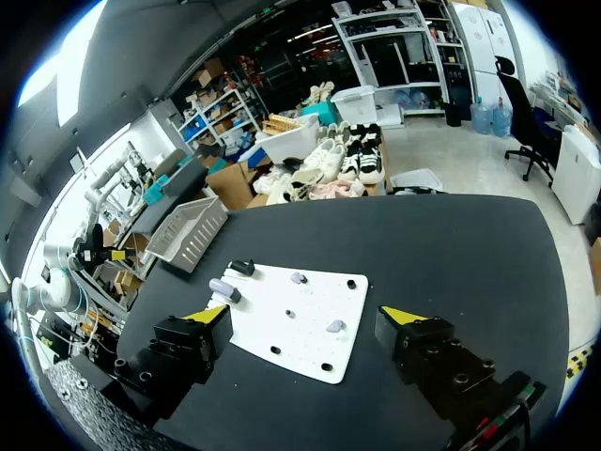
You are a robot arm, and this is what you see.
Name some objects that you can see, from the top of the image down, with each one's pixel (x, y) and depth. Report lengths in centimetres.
white plastic bin: [356, 105]; 108.2 cm
cardboard box: [225, 125]; 333.1 cm
white plastic bin: [298, 143]; 114.4 cm
white sneaker: [331, 165]; 92.0 cm
white sneaker: [301, 182]; 82.3 cm
cardboard box: [230, 184]; 161.3 cm
white plastic basket: [183, 237]; 66.8 cm
grey plastic peg: [219, 286]; 32.3 cm
white pegboard: [306, 323]; 26.4 cm

